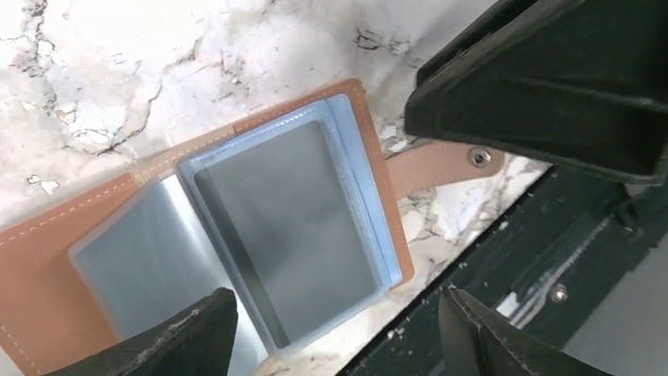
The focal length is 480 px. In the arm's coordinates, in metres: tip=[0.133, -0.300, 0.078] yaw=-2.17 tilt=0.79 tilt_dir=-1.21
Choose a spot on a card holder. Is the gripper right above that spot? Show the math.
Card holder: pixel (13, 276)
Going straight down, the gripper lands at: (277, 256)
Offset right in the image ≈ -0.087 m
Offset up in the image ≈ 0.010 m, after correcting for the viewing angle (in raw pixels, the point is below the landing spot)
Image right, in the arm's axes = (cos(yaw), sin(yaw)) = (cos(-2.17), sin(-2.17)) = (-0.564, -0.826)
Image up, in the arm's axes = (-sin(yaw), cos(yaw)) = (0.826, -0.564)
Move = offset right * image right + offset up * image up = -0.087 * (-0.564, -0.826) + 0.010 * (0.826, -0.564) = (0.057, 0.066) m
Goal = tip + move = (0.133, -0.300) + (0.057, 0.066) = (0.190, -0.234) m
Length of the move = sqrt(0.057^2 + 0.066^2) = 0.087 m
Lined up (within 0.02 m)? 0.087 >= 0.02, so no
